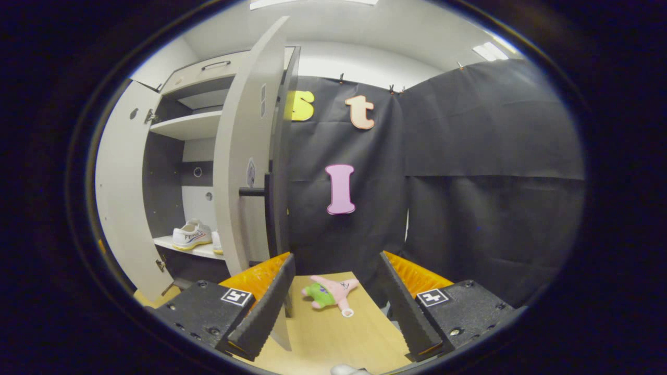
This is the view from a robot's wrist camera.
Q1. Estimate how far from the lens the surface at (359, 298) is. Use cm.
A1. 64.1 cm

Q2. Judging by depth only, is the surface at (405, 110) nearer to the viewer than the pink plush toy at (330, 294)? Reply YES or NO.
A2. NO

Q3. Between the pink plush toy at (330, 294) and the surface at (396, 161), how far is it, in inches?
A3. 37.1 in

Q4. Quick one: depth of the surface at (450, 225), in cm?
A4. 70.8 cm

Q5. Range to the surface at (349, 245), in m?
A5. 1.050 m

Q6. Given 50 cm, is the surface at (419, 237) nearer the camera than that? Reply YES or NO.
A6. NO

